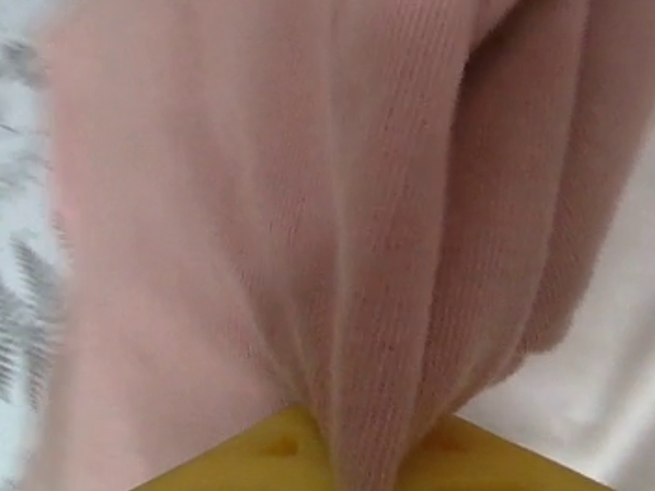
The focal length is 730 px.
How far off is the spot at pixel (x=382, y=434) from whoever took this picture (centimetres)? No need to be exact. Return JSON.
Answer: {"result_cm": 7}
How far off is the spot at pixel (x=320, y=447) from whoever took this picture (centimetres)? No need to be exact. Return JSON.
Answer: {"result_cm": 8}
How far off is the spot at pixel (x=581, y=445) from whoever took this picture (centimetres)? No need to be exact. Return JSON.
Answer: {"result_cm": 21}
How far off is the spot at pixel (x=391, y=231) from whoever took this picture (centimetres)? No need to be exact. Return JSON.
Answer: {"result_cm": 7}
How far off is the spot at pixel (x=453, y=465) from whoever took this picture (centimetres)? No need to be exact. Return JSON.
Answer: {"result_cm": 8}
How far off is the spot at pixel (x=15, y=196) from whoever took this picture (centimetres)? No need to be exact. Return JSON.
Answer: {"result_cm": 34}
